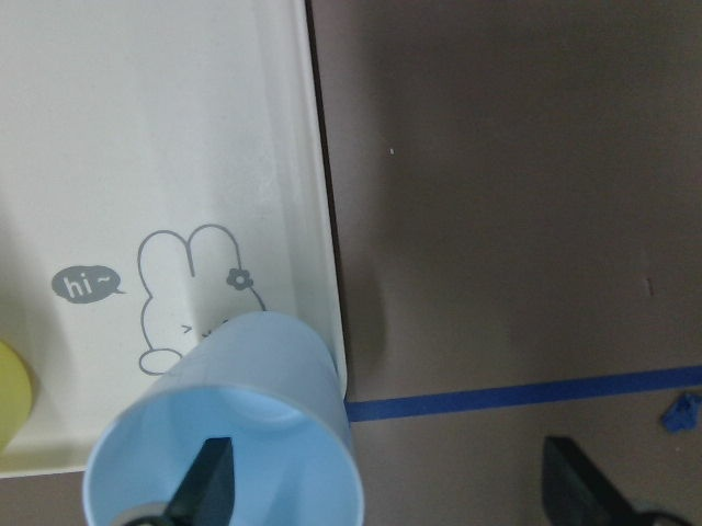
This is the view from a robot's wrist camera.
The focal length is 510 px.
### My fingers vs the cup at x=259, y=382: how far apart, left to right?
About 38 millimetres to the left.

